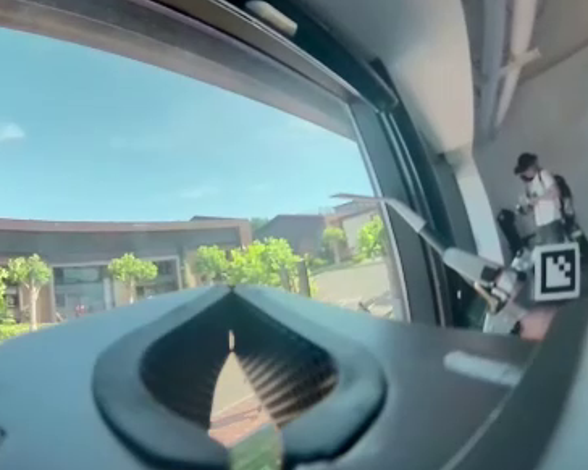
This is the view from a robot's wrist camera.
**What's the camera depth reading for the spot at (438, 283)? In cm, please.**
about 53.8 centimeters

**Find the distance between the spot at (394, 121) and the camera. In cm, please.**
about 53.6 centimeters

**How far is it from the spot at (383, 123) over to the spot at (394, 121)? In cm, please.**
about 2.7 centimeters

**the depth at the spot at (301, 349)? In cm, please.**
about 8.0 centimeters

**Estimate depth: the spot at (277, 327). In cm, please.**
about 8.6 centimeters

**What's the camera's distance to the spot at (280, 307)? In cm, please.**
about 9.5 centimeters

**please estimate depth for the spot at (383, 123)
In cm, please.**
about 54.0 centimeters

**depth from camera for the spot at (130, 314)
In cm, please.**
about 7.4 centimeters

